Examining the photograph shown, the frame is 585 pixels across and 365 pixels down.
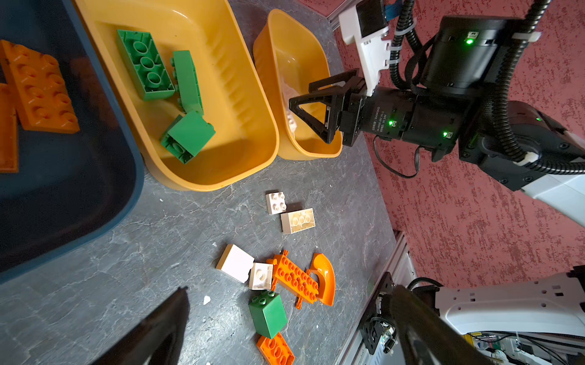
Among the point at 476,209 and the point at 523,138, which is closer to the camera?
the point at 523,138

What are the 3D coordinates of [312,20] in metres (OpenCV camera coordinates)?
(0.061, -0.416, 0.568)

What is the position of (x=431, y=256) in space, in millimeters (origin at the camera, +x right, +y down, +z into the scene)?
(488, 246, 708)

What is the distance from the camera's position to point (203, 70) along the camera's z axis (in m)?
0.296

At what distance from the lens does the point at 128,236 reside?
0.205m

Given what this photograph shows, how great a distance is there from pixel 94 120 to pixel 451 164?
0.774 meters

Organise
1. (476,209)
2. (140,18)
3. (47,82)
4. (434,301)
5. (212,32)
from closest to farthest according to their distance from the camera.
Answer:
(47,82), (140,18), (212,32), (434,301), (476,209)

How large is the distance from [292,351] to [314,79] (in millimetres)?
479

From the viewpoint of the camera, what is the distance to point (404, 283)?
664 mm

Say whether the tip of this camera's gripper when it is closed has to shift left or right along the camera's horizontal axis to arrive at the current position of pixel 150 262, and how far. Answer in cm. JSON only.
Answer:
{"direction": "left", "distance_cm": 14.5}

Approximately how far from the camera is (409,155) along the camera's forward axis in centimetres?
66.1

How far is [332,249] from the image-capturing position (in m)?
0.437

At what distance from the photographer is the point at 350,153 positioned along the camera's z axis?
1.907ft

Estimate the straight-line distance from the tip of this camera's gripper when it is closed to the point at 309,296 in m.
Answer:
0.278

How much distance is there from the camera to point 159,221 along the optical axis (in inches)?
8.89

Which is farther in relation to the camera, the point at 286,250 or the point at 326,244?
the point at 326,244

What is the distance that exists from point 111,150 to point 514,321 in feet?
1.848

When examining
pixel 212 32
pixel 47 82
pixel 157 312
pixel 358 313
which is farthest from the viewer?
pixel 358 313

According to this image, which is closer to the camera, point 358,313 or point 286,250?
point 286,250

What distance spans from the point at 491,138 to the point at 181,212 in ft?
1.116

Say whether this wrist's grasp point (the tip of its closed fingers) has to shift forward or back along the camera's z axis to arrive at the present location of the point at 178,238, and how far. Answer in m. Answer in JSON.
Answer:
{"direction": "forward", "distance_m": 0.141}

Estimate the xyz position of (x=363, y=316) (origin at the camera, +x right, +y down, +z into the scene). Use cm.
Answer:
(16.7, 29.0, 46.8)

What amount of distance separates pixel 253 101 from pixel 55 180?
21.7 centimetres

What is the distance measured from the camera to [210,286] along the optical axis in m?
0.251

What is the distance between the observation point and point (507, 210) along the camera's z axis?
1.822 feet

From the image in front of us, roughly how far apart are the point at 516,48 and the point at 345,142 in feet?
0.542

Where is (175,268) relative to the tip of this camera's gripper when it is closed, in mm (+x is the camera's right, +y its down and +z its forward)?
(-128, 41, 133)
